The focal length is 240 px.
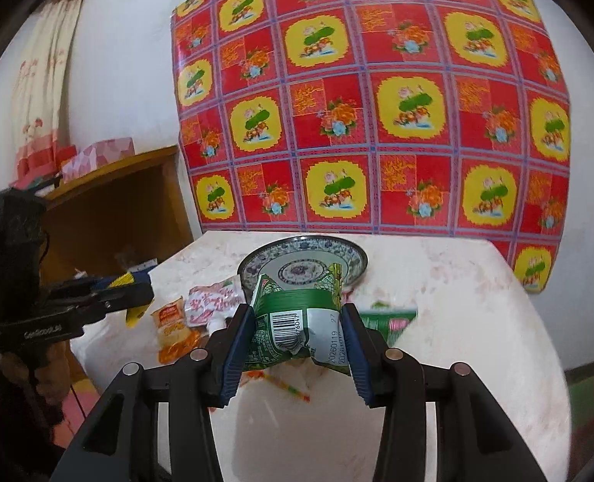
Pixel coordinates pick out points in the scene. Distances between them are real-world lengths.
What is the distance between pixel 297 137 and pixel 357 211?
17.8 centimetres

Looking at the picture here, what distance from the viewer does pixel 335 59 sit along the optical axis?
12.49 inches

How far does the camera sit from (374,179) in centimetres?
39.2

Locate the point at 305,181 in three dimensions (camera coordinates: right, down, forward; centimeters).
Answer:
(1.6, -11.4, 44.4)

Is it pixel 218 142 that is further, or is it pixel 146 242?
pixel 146 242

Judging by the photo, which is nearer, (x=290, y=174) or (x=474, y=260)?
(x=474, y=260)

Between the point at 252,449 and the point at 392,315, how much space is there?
143 millimetres

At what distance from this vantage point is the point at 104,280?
15.5cm

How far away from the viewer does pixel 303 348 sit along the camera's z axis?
98 millimetres

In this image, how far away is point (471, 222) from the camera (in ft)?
1.135

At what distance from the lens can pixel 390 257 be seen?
1.077 feet

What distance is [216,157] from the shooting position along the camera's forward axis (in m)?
0.495

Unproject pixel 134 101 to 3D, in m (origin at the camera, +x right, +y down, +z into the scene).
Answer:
(-0.512, -0.444, 0.517)

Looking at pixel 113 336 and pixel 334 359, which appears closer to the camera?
pixel 334 359

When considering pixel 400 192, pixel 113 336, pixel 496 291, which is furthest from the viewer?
pixel 400 192

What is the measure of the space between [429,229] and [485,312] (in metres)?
0.228

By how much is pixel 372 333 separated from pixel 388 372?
0.072 ft

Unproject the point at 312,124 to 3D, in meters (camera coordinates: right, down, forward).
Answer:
(0.028, -0.209, 0.389)

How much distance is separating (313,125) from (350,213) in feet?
0.585

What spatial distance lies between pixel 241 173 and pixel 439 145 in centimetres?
39.1

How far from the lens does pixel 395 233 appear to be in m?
0.416

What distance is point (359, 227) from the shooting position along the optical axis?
0.441 metres

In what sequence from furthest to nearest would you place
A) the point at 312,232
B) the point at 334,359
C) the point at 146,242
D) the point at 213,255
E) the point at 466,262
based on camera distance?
1. the point at 146,242
2. the point at 312,232
3. the point at 213,255
4. the point at 466,262
5. the point at 334,359
